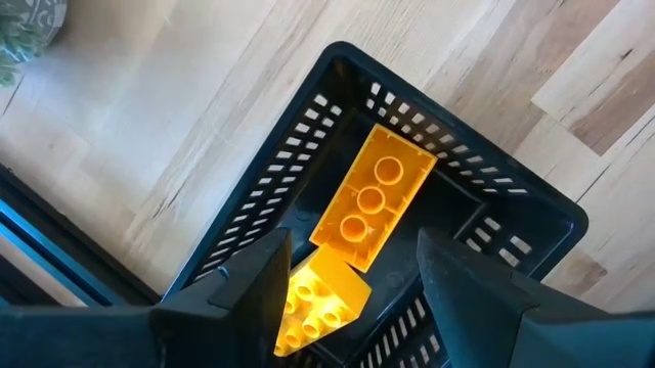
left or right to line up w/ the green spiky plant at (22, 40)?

Left

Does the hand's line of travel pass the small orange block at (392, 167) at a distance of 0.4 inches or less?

No

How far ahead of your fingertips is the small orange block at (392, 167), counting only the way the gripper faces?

Around 5.0 centimetres

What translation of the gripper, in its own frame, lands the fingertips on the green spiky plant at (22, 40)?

Left: 14.8 centimetres, up: 6.7 centimetres and forward: 6.4 centimetres

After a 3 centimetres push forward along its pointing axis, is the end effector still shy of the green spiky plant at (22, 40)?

Yes

